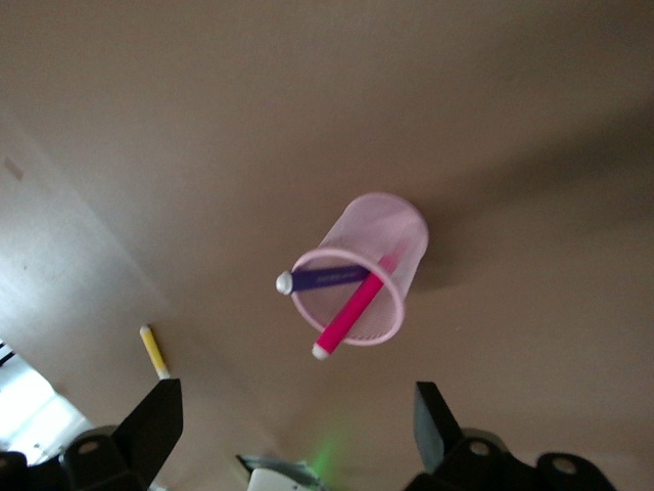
Hey, which is nearer the camera, the surface at 86,99 or the purple pen at 325,278? the purple pen at 325,278
Hey, which is nearer the camera, the holder at 400,236 or the surface at 619,177? the surface at 619,177
Hey, which is nearer the camera, the surface at 497,21 or the surface at 637,320? the surface at 497,21
Hey, which is nearer the camera, the surface at 503,17 or the surface at 403,263? the surface at 503,17
Hey, which is nearer the camera, the magenta pen at 353,311 or the surface at 39,43? the magenta pen at 353,311
